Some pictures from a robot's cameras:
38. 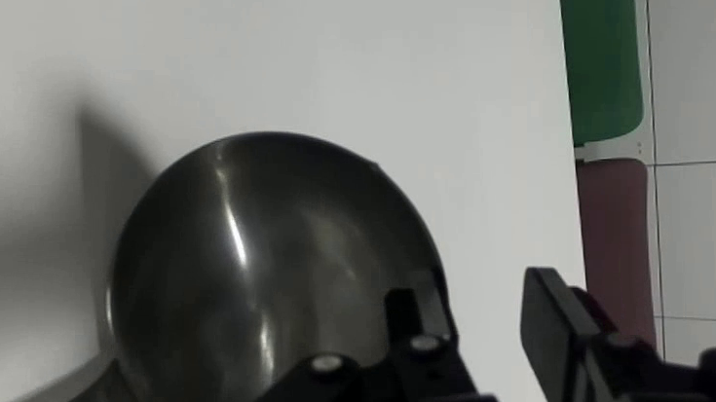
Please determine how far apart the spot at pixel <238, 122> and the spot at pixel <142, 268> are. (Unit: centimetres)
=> 7.7 centimeters
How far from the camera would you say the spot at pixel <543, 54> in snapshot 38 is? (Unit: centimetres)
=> 64.7 centimeters
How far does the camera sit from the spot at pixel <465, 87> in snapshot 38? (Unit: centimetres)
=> 44.8 centimeters
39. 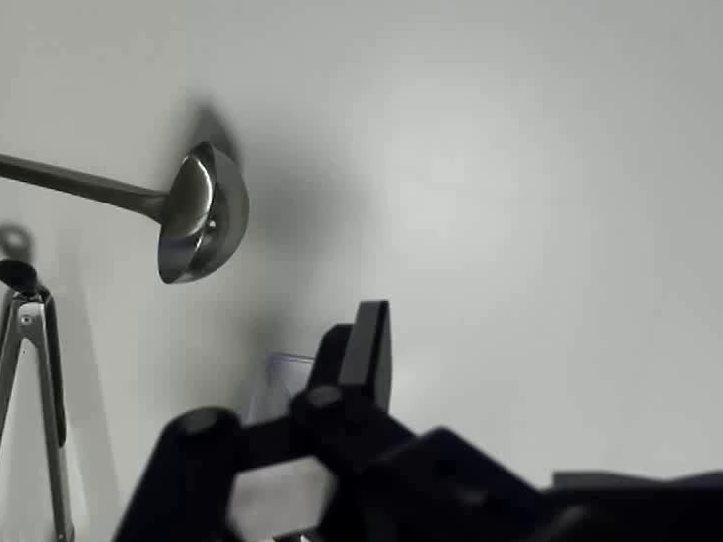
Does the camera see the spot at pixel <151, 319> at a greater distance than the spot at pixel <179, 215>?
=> yes
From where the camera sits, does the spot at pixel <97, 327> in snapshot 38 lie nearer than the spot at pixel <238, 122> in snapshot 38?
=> yes
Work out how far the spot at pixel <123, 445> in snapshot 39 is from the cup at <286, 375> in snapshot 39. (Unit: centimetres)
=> 14.2 centimeters
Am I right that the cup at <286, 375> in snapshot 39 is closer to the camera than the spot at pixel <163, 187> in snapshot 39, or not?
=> no
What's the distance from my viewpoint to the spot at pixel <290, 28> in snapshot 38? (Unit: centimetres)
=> 26.6 centimeters
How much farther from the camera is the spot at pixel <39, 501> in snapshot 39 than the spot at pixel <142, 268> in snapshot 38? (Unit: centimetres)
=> 41.5 centimeters
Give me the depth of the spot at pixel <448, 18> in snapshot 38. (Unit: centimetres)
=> 42.3 centimeters
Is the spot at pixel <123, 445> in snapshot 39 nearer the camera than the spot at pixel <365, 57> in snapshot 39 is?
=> no
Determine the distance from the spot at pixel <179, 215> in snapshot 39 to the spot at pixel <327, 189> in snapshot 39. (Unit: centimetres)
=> 10.7 centimeters
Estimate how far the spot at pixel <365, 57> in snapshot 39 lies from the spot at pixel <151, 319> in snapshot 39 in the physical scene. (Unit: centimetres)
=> 24.4 centimeters
